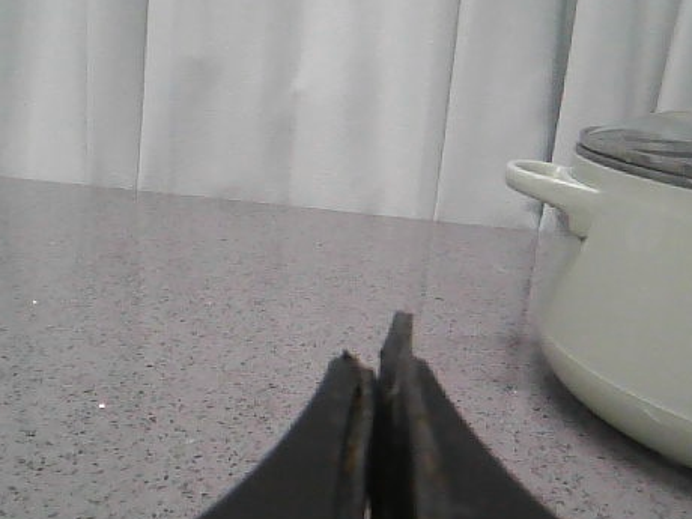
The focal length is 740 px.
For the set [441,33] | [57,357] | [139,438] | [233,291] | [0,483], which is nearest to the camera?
[0,483]

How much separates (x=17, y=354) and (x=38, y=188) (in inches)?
17.06

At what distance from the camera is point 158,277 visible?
0.543 m

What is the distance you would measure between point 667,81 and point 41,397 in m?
0.647

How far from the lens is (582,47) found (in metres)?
0.721

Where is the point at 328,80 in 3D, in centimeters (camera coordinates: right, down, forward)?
(-1.8, -18.5, 76.0)

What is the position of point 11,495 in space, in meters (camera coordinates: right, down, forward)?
(-0.124, 0.088, 0.286)

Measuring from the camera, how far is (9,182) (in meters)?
0.805

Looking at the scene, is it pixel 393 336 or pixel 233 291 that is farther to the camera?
pixel 233 291

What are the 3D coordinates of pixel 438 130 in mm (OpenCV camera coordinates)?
(97, -136, 766)

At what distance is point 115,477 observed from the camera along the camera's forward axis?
30.0cm

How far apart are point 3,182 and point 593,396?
0.674 metres

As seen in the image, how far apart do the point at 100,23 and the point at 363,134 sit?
28.3 centimetres

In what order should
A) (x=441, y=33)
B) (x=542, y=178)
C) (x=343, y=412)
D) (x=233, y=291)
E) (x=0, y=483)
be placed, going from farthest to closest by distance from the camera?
(x=441, y=33) > (x=233, y=291) > (x=542, y=178) > (x=0, y=483) > (x=343, y=412)

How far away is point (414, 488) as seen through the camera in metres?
0.083

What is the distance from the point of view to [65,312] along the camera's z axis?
0.467 m

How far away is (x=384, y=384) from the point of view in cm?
12.4

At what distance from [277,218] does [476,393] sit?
39.2 centimetres

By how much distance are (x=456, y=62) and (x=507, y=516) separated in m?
0.710

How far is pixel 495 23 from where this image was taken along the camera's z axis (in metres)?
0.725

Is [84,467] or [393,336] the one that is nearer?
[393,336]

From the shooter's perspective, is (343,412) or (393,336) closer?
(343,412)

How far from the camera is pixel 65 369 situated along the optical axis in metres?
0.389
